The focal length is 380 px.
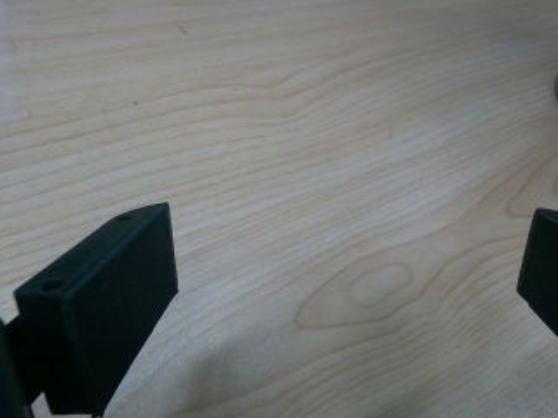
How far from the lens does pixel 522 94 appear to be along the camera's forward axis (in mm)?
197

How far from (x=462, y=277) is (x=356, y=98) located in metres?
0.107

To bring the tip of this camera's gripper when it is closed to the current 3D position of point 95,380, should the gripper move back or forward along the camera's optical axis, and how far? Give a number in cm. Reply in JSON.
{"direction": "back", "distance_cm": 4.5}

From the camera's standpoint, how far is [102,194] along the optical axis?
151mm

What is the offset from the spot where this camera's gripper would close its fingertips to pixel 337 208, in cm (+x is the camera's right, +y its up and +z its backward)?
(0.3, 0.7, -3.6)

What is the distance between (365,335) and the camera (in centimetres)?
11.5

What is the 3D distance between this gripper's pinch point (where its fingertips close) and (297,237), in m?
0.031

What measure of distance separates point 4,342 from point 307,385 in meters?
0.075

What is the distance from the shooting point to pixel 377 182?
0.511 ft

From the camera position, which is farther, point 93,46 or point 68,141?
point 93,46

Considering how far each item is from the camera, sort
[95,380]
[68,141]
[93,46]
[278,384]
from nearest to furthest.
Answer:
1. [95,380]
2. [278,384]
3. [68,141]
4. [93,46]

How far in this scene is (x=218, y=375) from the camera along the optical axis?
0.109 m

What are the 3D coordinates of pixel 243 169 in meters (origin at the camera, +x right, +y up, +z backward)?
(-0.015, 0.016, -0.160)

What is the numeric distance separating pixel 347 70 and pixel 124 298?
17.7 cm

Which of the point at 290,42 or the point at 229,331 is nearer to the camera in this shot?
the point at 229,331

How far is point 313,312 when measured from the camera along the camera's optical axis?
4.73 inches

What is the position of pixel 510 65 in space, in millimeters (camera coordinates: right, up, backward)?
(140, 87, -216)

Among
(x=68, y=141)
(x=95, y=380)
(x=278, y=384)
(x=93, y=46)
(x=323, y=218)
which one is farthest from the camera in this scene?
(x=93, y=46)

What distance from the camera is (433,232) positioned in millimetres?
140

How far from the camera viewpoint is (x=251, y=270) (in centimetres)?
13.0

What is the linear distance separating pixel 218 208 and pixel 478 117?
5.43 inches

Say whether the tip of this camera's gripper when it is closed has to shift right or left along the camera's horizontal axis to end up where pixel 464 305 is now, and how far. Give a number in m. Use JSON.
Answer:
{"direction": "right", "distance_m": 0.042}

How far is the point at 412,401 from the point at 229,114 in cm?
14.1

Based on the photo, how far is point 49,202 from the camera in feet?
0.486

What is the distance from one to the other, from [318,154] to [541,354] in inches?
4.32

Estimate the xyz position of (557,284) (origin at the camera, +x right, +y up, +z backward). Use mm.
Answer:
(62, -17, -78)

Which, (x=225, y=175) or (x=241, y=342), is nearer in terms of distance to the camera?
(x=241, y=342)
